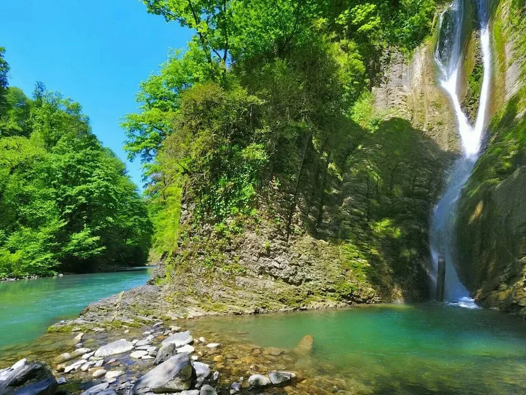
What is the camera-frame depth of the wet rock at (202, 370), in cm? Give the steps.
Opposite edges: (194, 369), (210, 369)
Physical size across the line of sight: about 24.2 cm
Size in pixels = 210 - 194 = 16 px
Focal length: about 320 px
Distance from the camera = focal length * physical size / size in pixels = 320 * 24.2 / 16 = 484.0 cm
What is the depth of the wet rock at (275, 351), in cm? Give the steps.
Opposite edges: (264, 349), (285, 352)
Physical size across the line of sight: about 36.5 cm
Size in pixels = sqrt((285 - 264)^2 + (352 - 349)^2) = 21 px
Distance from the camera = focal length * physical size / size in pixels = 320 * 36.5 / 21 = 556.2 cm
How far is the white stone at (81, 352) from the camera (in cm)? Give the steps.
Opposite edges: (70, 354), (91, 349)
Physical size across the line of sight: about 36.3 cm
Size in pixels = sqrt((91 - 70)^2 + (354 - 349)^2) = 22 px
Distance from the camera = focal length * physical size / size in pixels = 320 * 36.3 / 22 = 528.0 cm
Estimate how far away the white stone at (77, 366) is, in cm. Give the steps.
Opposite edges: (64, 372), (87, 360)
Physical size across the line of sight: about 39.0 cm
Size in pixels = sqrt((87 - 64)^2 + (372 - 360)^2) = 26 px
Distance from the camera = focal length * physical size / size in pixels = 320 * 39.0 / 26 = 480.0 cm
